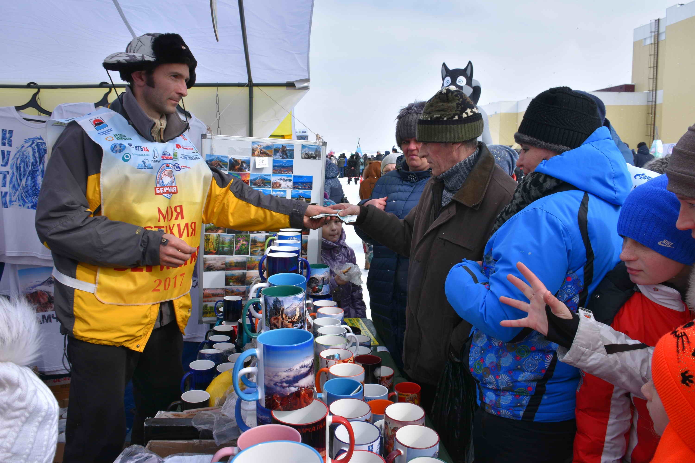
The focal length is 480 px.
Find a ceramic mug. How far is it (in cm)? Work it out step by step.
Location: (279, 370)
Edges: (264, 406), (297, 330)
Apparent size = sqrt((297 - 264)^2 + (406 - 330)^2) = 83 px
True size ≈ 15.0 cm
Distance from the camera = focal length * true size / apparent size = 480 * 15.0 / 83 = 86.7 cm
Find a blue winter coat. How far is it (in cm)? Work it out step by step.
Location: (557, 264)
Edges: (490, 412), (602, 127)
Apparent size = sqrt((602 - 490)^2 + (412 - 127)^2) = 306 px
True size ≈ 76.2 cm
Distance from the camera = focal length * true size / apparent size = 480 * 76.2 / 306 = 119.5 cm
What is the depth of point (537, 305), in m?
1.058
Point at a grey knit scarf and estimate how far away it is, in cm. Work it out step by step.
Location: (527, 195)
Edges: (490, 233), (550, 176)
Apparent size = sqrt((550 - 490)^2 + (233 - 176)^2) = 83 px
True size ≈ 21.9 cm
Distance from the camera = focal length * true size / apparent size = 480 * 21.9 / 83 = 126.7 cm
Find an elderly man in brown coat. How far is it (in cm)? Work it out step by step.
Location: (440, 228)
Edges: (423, 406), (459, 92)
Apparent size = sqrt((459 - 423)^2 + (406 - 92)^2) = 316 px
True size ≈ 104.4 cm
Distance from the camera = focal length * true size / apparent size = 480 * 104.4 / 316 = 158.6 cm
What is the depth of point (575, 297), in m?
1.194
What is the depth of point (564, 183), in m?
1.211
